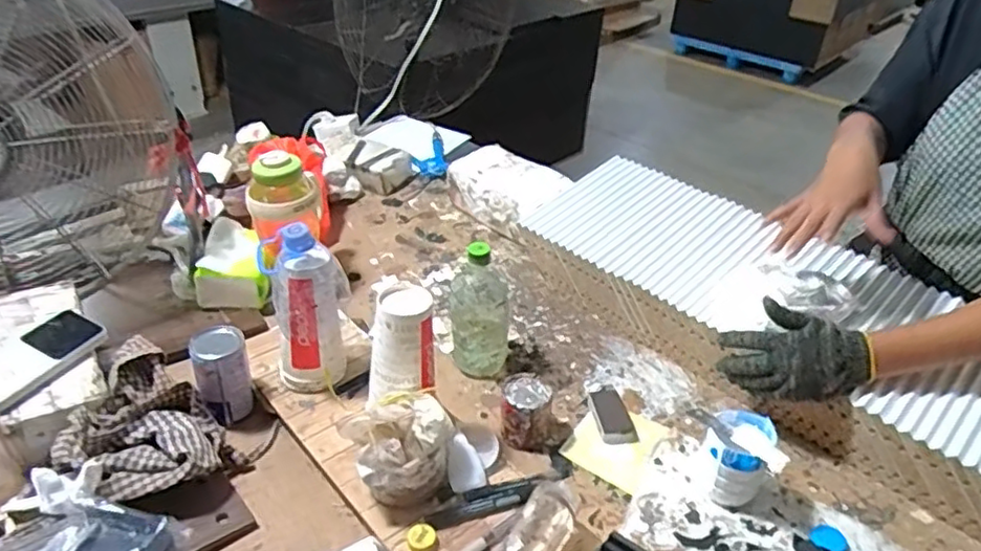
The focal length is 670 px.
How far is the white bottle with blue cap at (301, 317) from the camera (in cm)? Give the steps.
Edge pixels: (296, 222), (323, 390)
Real size ≈ 21.8 cm
Size in the image = sqrt((323 - 296)^2 + (390 - 222)^2) = 170 px
Distance = focal length * real size / size in the image = 670 * 21.8 / 170 = 85.9 cm
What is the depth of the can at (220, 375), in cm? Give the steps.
Edge pixels: (213, 327), (230, 426)
Real size ≈ 12.9 cm
Size in the image = sqrt((230 - 213)^2 + (426 - 327)^2) = 100 px
Distance = focal length * real size / size in the image = 670 * 12.9 / 100 = 86.4 cm
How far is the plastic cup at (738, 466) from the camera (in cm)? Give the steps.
Edge pixels: (736, 409), (736, 508)
Real size ≈ 10.1 cm
Size in the image = 508 - 409 = 99 px
Distance = focal length * real size / size in the image = 670 * 10.1 / 99 = 68.4 cm
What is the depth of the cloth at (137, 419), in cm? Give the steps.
Edge pixels: (128, 339), (243, 468)
Real size ≈ 20.5 cm
Size in the image = sqrt((243 - 128)^2 + (468 - 339)^2) = 173 px
Distance = focal length * real size / size in the image = 670 * 20.5 / 173 = 79.4 cm
